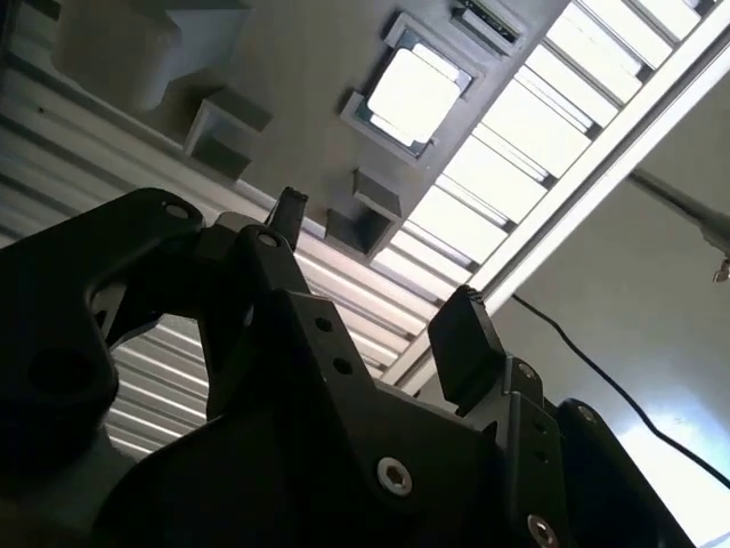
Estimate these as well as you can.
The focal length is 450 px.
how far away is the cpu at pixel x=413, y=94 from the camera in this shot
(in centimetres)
approximately 25.3 cm
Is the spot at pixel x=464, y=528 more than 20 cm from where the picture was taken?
nope
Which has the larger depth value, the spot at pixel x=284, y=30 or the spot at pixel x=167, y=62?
the spot at pixel x=284, y=30
